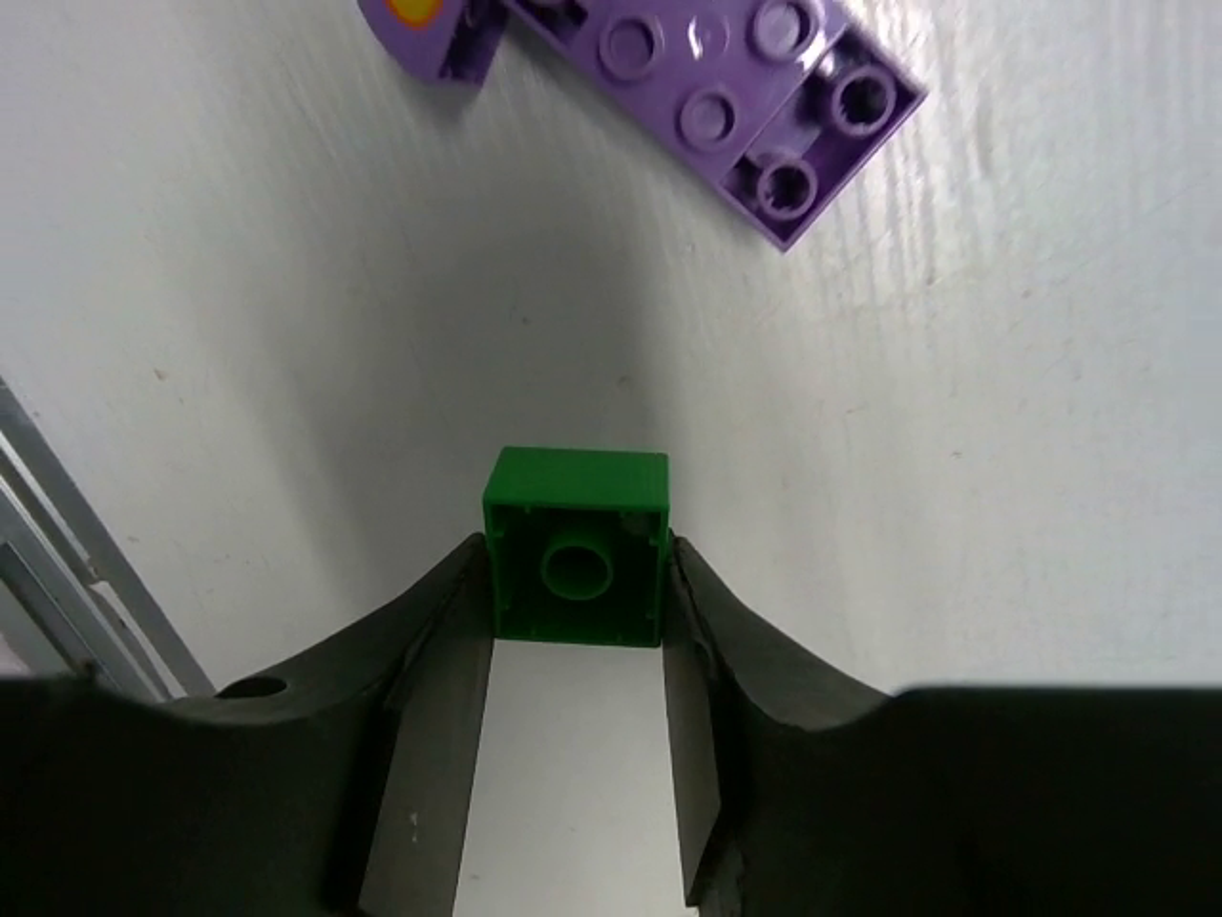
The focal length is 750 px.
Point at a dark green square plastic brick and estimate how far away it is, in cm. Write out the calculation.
Position in the image: (575, 516)
Endpoints: (571, 640), (579, 452)
Size in pixels = sqrt((579 - 571)^2 + (640 - 452)^2) = 188 px
Physical size: about 3.6 cm
Distance from the camera = focal length * physical size / size in pixels = 750 * 3.6 / 188 = 14.4 cm
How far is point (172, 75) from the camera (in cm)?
13.5
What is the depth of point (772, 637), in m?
0.095
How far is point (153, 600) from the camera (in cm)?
19.1
